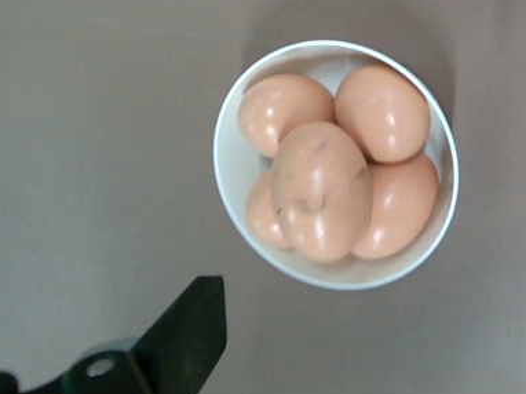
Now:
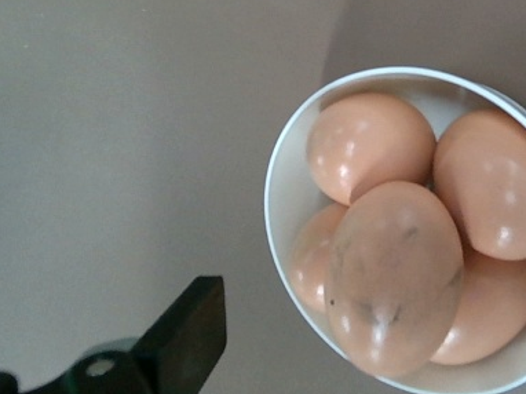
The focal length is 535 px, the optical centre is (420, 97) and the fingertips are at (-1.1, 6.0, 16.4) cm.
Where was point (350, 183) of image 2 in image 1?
[276, 137]
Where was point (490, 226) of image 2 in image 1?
[381, 139]
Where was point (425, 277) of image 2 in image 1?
[338, 172]
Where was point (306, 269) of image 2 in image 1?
[261, 214]
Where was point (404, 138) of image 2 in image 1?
[308, 97]
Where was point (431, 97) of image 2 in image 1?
[325, 69]
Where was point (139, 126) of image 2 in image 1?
[92, 164]
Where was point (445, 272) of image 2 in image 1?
[352, 167]
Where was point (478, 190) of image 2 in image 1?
[368, 118]
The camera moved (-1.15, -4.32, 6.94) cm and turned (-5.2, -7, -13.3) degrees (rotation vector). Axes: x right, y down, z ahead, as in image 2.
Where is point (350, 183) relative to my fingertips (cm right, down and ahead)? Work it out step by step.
Match in image 1: (276, 137)
Lens distortion: small
Without the rotation = (276, 137) rotated by (5.2, 7, 13.3) degrees = (344, 62)
Shift in y = 62 - 183 = -121 px
Pixels from centre = 62 - 97 = -35 px
Depth = (focal length * move down - pixels from centre * move ahead) / shift = (535 * (-4.32) - (-35) * 6.94) / (-121) = (-2311.2 - (-242.9)) / (-121) = -2068.3 / (-121) = 17.1 cm
Right of the camera = (x - centre x) * depth / focal length = (350 - 420) * 17.1 / 535 = -2.2 cm
Down from the camera = (y - centre y) * depth / focal length = (183 - 97) * 17.1 / 535 = 2.7 cm
Offset = (right, down, depth) - fingertips = (-2.2, 2.7, 17.1) - (-1.1, 6.0, 16.4) = (-1.1, -3.3, 0.7) cm
If I closed now, would that point be between the fingertips? no
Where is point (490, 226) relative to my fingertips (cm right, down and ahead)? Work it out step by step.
Match in image 1: (381, 139)
Lens distortion: small
Without the rotation = (381, 139) rotated by (5.2, 7, 13.3) degrees = (443, 88)
Shift in y = 88 - 226 = -138 px
Pixels from centre = 88 - 97 = -9 px
Depth = (focal length * move down - pixels from centre * move ahead) / shift = (535 * (-4.32) - (-9) * 6.94) / (-138) = (-2311.2 - (-62.46)) / (-138) = -2248.74 / (-138) = 16.3 cm
Right of the camera = (x - centre x) * depth / focal length = (490 - 420) * 16.3 / 535 = 2.1 cm
Down from the camera = (y - centre y) * depth / focal length = (226 - 97) * 16.3 / 535 = 3.9 cm
Offset = (right, down, depth) - fingertips = (2.1, 3.9, 16.3) - (-1.1, 6.0, 16.4) = (3.2, -2.1, -0.1) cm
If I closed now, would that point be between the fingertips? no
